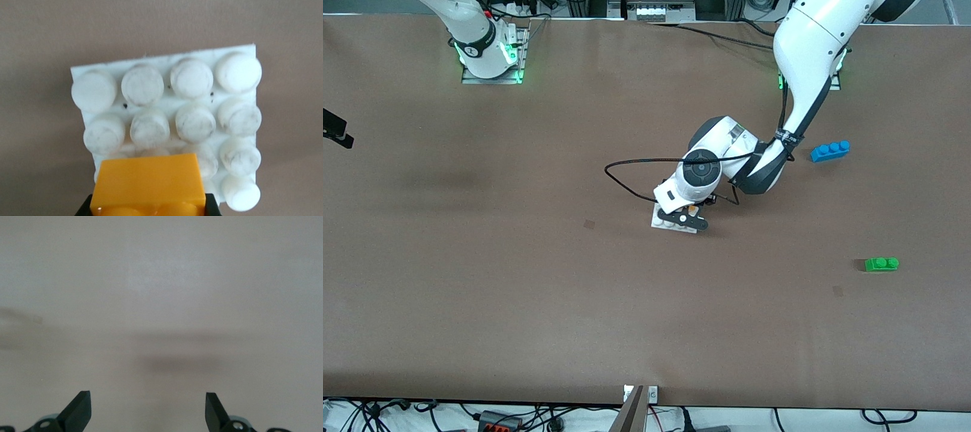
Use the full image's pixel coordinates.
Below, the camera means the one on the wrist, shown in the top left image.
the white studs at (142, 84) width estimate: 2.6 cm.
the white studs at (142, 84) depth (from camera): 14.5 cm.
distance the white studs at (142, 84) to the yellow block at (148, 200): 6.6 cm.
